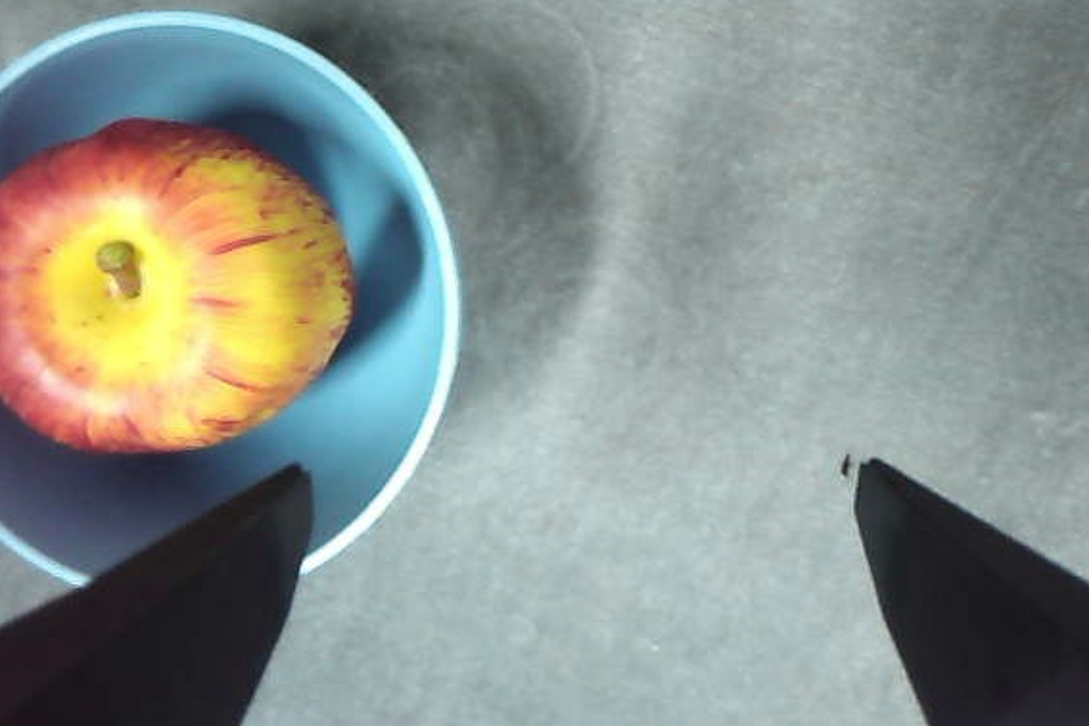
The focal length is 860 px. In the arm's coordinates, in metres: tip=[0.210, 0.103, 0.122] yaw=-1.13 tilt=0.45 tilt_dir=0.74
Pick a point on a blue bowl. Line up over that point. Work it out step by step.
Blue bowl: pixel (73, 510)
Going straight down, the gripper lands at: (641, 419)
Error right in the picture: about -0.119 m
Error up in the picture: about -0.018 m
Picture right, in the arm's axes = (cos(yaw), sin(yaw)) = (cos(-1.13), sin(-1.13)) = (0.427, -0.904)
Picture up, in the arm's axes = (-sin(yaw), cos(yaw)) = (0.904, 0.427)
Move = error right * picture right + error up * picture up = -0.119 * (0.427, -0.904) + (-0.018) * (0.904, 0.427) = (-0.067, 0.100) m
Target = tip + move = (0.210, 0.103) + (-0.067, 0.100) = (0.143, 0.203) m
Distance to move = sqrt((-0.067)^2 + 0.100^2) = 0.120 m
Lined up before the move (within 0.02 m)? 0.120 >= 0.02, so no
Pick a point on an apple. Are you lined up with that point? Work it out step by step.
Apple: pixel (154, 286)
Going straight down, the gripper lands at: (641, 419)
Error right in the picture: about -0.092 m
Error up in the picture: about 0.031 m
Picture right, in the arm's axes = (cos(yaw), sin(yaw)) = (cos(-1.13), sin(-1.13)) = (0.427, -0.904)
Picture up, in the arm's axes = (-sin(yaw), cos(yaw)) = (0.904, 0.427)
Move = error right * picture right + error up * picture up = -0.092 * (0.427, -0.904) + 0.031 * (0.904, 0.427) = (-0.011, 0.096) m
Target = tip + move = (0.210, 0.103) + (-0.011, 0.096) = (0.199, 0.199) m
Distance to move = sqrt((-0.011)^2 + 0.096^2) = 0.097 m
Lined up (within 0.02 m)? 0.097 >= 0.02, so no
